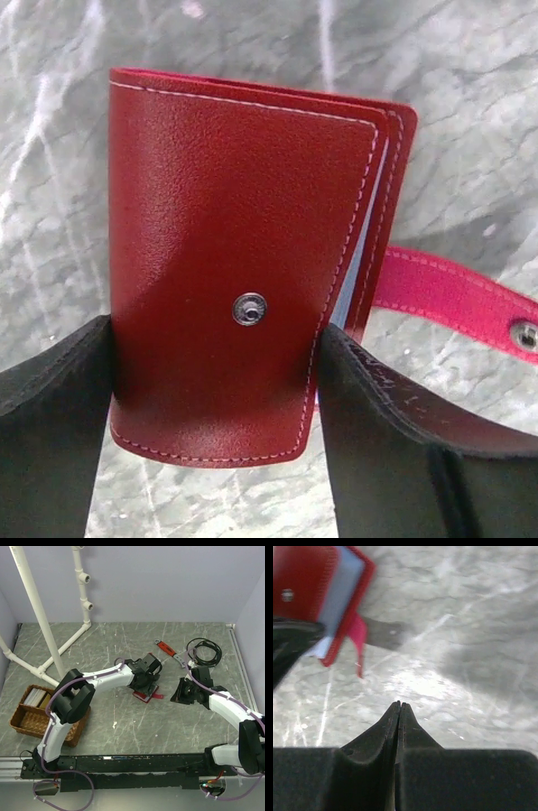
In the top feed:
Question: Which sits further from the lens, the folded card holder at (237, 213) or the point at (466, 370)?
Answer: point at (466, 370)

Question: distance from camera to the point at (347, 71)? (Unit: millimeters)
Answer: 131

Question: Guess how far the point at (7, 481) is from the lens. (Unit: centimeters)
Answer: 7.3

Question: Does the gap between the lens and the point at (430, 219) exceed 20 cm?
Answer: Nope

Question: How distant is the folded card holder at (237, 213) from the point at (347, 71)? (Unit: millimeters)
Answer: 52

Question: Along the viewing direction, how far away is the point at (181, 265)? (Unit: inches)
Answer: 4.6

